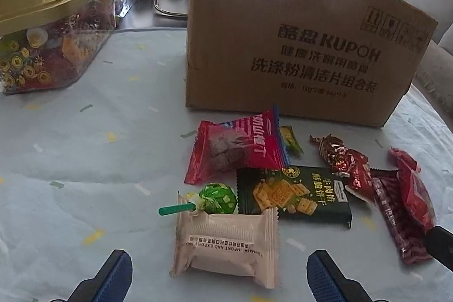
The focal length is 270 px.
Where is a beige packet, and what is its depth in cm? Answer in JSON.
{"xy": [227, 248], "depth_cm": 14.0}
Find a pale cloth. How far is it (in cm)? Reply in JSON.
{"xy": [27, 213], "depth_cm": 15.7}
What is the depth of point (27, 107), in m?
0.227
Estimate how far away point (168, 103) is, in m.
0.248
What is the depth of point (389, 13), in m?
0.157
